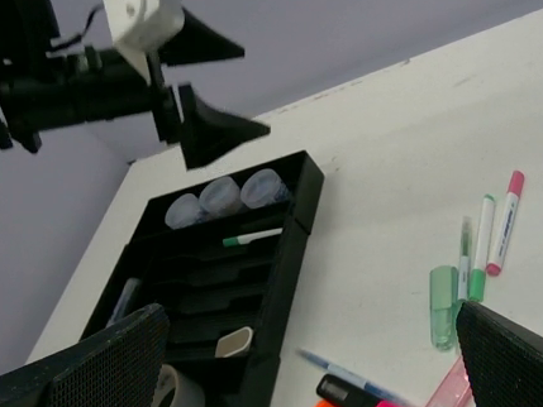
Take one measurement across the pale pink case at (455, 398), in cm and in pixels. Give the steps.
Real size ≈ 2.6 cm
Edge pixels: (438, 388), (466, 405)
Size in the image = √((466 - 438)² + (405 - 388)²) = 33 px
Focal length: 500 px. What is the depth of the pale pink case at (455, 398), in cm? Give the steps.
Depth = focal length × real size / size in the image = 500 × 2.6 / 33 = 39.4 cm
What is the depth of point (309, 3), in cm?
74.5
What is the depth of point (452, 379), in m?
0.419
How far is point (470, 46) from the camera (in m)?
0.696
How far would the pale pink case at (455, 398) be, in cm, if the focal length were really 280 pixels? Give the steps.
Depth = focal length × real size / size in the image = 280 × 2.6 / 33 = 22.1 cm
